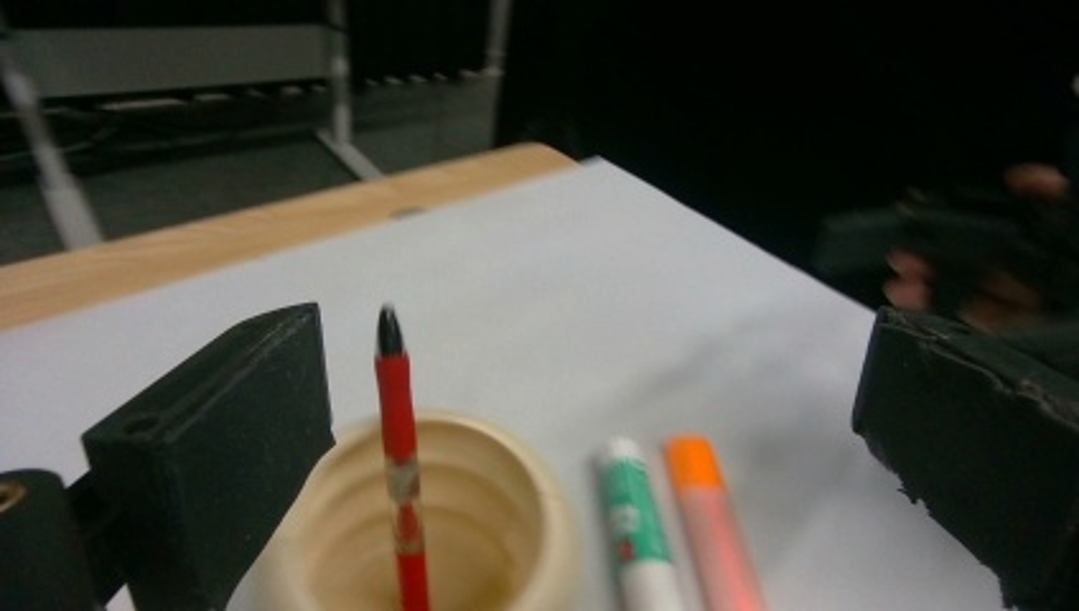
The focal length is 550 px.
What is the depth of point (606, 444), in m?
0.310
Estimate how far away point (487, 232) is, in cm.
49.0
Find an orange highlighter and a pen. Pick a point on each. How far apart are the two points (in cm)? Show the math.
Orange highlighter: pixel (723, 574), depth ≈ 26.9 cm
Pen: pixel (624, 500), depth ≈ 28.1 cm
Offset across the image ≈ 5.7 cm
Depth offset = 28.1 − 26.9 = 1.2 cm
Distance = √(offset across the image² + depth offset²) = √(5.7² + 1.2²) = 5.8 cm
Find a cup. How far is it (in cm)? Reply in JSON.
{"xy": [500, 525], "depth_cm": 21.9}
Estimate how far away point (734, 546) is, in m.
0.280
